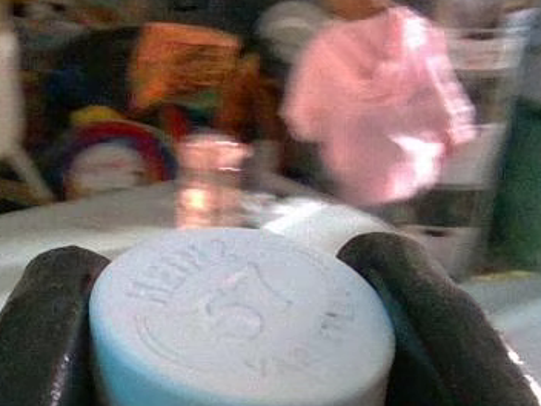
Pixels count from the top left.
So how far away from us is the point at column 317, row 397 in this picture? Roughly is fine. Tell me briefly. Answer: The point at column 317, row 397 appears at a camera distance of 6 cm.
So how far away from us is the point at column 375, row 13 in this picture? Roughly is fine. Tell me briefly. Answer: The point at column 375, row 13 appears at a camera distance of 116 cm.
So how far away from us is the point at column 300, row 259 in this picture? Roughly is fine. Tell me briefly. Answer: The point at column 300, row 259 appears at a camera distance of 8 cm.
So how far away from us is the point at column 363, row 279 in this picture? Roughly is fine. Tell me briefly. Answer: The point at column 363, row 279 appears at a camera distance of 8 cm.
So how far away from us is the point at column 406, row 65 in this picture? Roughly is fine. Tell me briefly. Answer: The point at column 406, row 65 appears at a camera distance of 116 cm.
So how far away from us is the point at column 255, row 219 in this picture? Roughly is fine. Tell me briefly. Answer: The point at column 255, row 219 appears at a camera distance of 104 cm.
